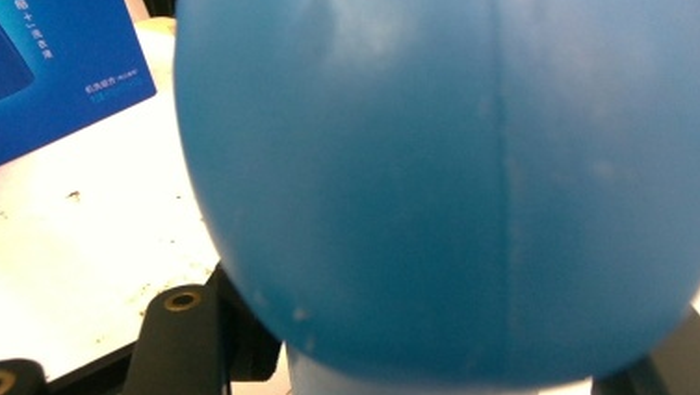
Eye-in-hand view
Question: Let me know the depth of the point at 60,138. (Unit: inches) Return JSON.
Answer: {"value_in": 13.1}

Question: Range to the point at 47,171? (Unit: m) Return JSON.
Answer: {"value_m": 0.300}

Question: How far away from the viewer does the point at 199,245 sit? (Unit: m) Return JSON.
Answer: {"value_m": 0.232}

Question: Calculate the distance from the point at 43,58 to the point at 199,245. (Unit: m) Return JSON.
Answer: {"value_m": 0.209}

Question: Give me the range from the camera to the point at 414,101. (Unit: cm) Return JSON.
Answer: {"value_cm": 4.2}

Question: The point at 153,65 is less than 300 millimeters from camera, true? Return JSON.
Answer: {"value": false}

